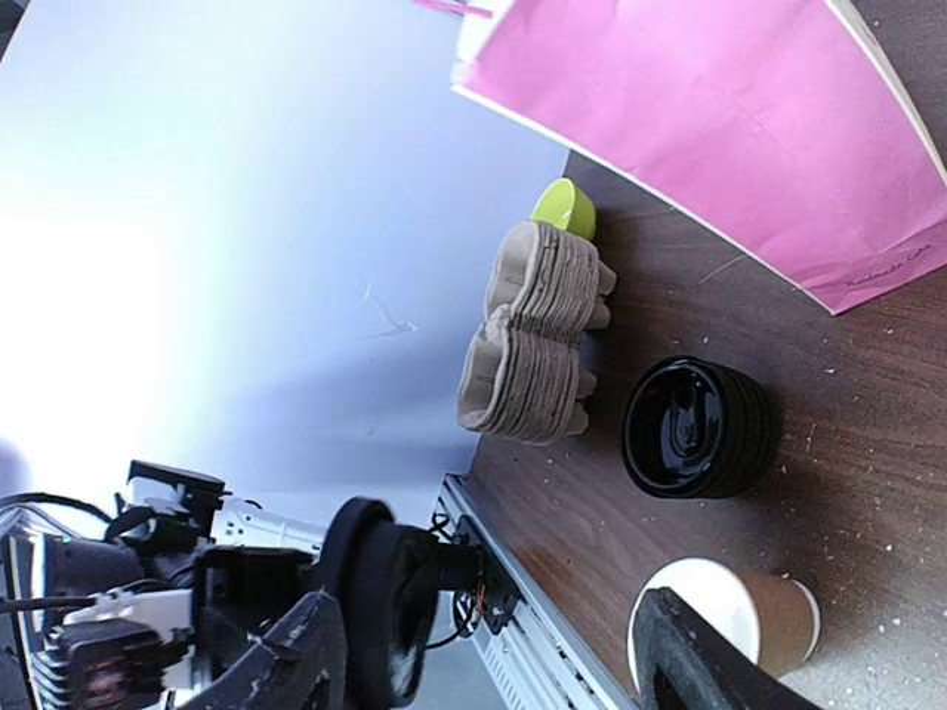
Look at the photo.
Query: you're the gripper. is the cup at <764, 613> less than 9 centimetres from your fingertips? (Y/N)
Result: N
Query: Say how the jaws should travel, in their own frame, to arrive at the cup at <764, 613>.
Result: 12.9 centimetres right, then 9.7 centimetres down, then 5.8 centimetres forward
